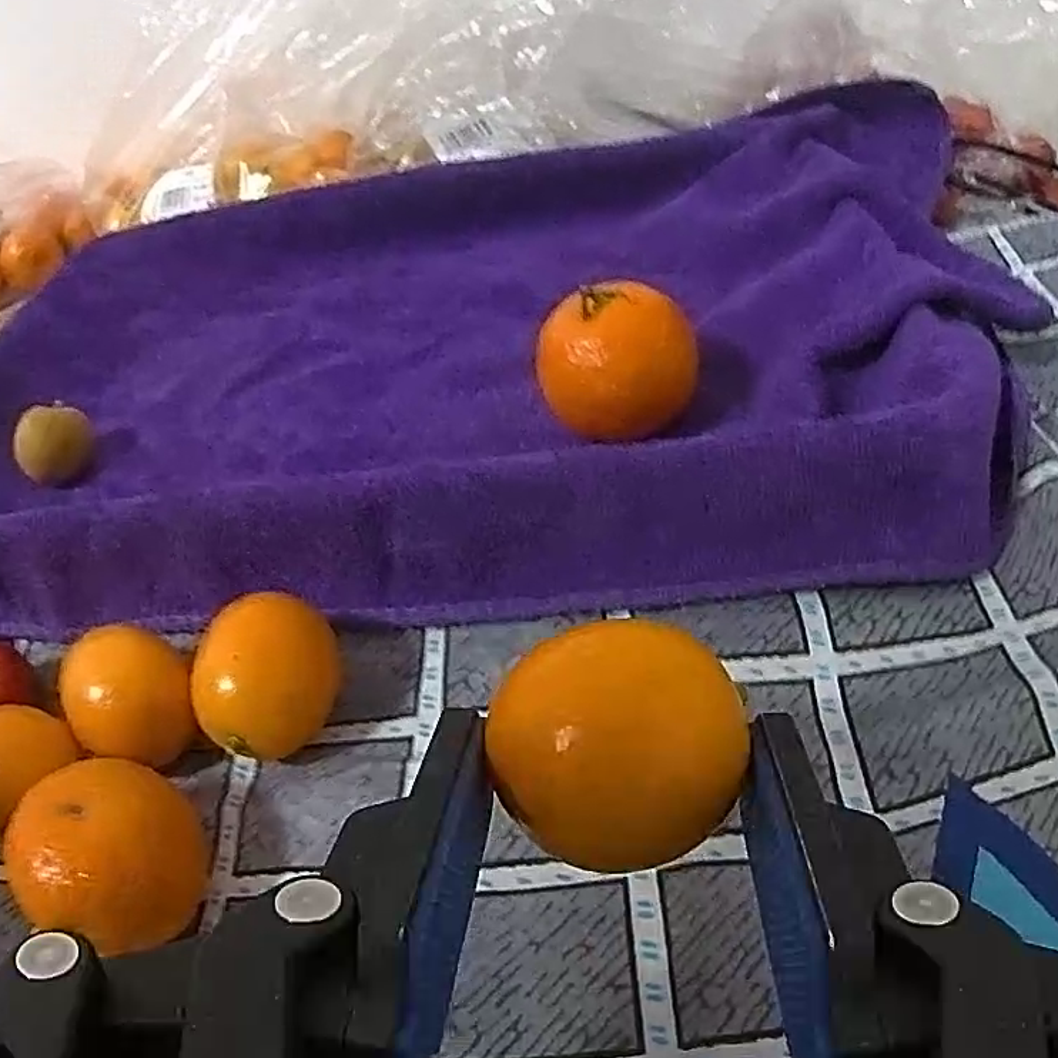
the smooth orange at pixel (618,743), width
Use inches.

1.3 inches

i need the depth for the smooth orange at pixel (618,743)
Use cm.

10.3 centimetres

